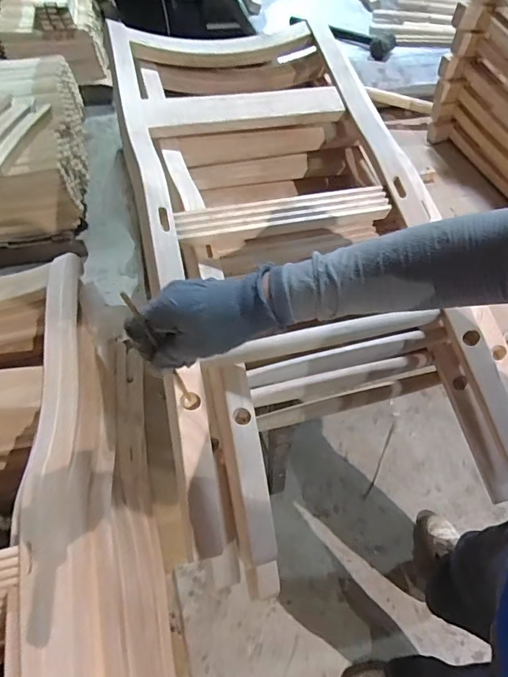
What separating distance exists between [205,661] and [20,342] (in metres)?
0.83

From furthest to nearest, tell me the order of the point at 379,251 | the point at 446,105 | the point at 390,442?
the point at 390,442 → the point at 446,105 → the point at 379,251

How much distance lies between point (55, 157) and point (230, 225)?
1553 mm

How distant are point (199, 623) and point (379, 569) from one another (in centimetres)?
46.3

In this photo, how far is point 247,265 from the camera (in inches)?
25.75

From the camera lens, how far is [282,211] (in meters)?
0.62

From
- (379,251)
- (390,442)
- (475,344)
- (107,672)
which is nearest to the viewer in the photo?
(379,251)

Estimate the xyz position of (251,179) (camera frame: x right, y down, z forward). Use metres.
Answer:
(0.006, -0.297, 0.869)

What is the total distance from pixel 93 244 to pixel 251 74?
4.001 ft

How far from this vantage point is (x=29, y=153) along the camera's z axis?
1851 mm

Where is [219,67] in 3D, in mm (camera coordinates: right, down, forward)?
(-58, -542, 940)

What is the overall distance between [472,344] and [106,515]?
64.8 cm

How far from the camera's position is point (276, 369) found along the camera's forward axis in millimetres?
562

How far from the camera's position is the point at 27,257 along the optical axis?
193.8 cm

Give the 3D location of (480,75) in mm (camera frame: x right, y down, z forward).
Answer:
(476, -547, 904)

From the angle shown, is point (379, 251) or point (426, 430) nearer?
point (379, 251)

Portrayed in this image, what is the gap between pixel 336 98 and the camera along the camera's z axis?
0.79 m

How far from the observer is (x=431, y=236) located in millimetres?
337

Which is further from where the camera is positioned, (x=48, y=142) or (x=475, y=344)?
(x=48, y=142)

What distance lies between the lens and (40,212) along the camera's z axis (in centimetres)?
187.9

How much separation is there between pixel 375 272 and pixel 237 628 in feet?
3.52

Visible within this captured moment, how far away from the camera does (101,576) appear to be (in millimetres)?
772

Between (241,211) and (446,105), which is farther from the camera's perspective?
(446,105)
